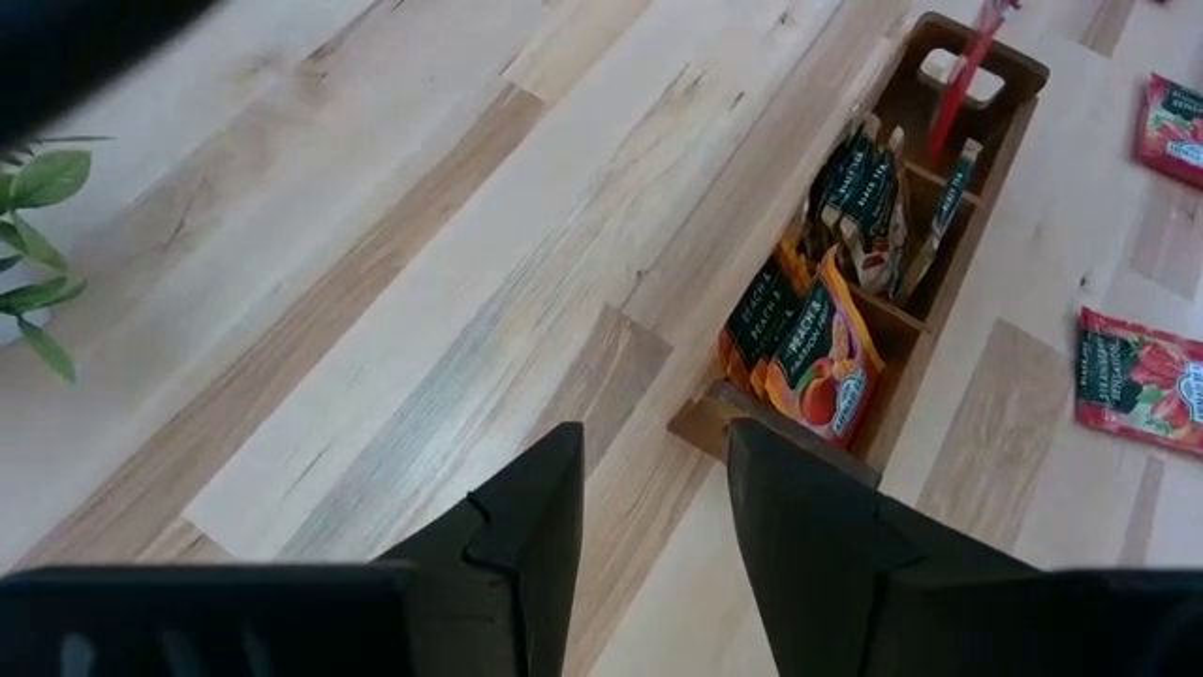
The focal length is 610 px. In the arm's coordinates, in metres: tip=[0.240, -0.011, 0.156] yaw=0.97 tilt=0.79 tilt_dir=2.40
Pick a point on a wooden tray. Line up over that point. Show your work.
Wooden tray: at (905, 328)
Going straight down, the gripper lands at: (574, 550)
Gap right in the image ≈ 0.132 m
Gap up in the image ≈ 0.084 m
Image right, in the arm's axes = (cos(yaw), sin(yaw)) = (cos(0.97), sin(0.97)) = (0.565, 0.825)
Image up, in the arm's axes = (-sin(yaw), cos(yaw)) = (-0.825, 0.565)
Move = gap right × image right + gap up × image up = 0.132 × (0.565, 0.825) + 0.084 × (-0.825, 0.565) = (0.005, 0.156) m
Target = tip + move = (0.240, -0.011) + (0.005, 0.156) = (0.245, 0.145) m
Distance to move = √(0.005² + 0.156²) = 0.156 m
Lined up to begin with (within 0.02 m)? 0.156 ≥ 0.02, so no
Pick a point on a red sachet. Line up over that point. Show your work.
Red sachet: at (1138, 363)
Going straight down, the gripper lands at: (574, 550)
Gap right in the image ≈ 0.285 m
Gap up in the image ≈ 0.092 m
Image right, in the arm's axes = (cos(yaw), sin(yaw)) = (cos(0.97), sin(0.97)) = (0.565, 0.825)
Image up, in the arm's axes = (-sin(yaw), cos(yaw)) = (-0.825, 0.565)
Move = gap right × image right + gap up × image up = 0.285 × (0.565, 0.825) + 0.092 × (-0.825, 0.565) = (0.085, 0.287) m
Target = tip + move = (0.240, -0.011) + (0.085, 0.287) = (0.325, 0.276) m
Distance to move = √(0.085² + 0.287²) = 0.299 m
Lined up to begin with (within 0.02 m)? 0.299 ≥ 0.02, so no
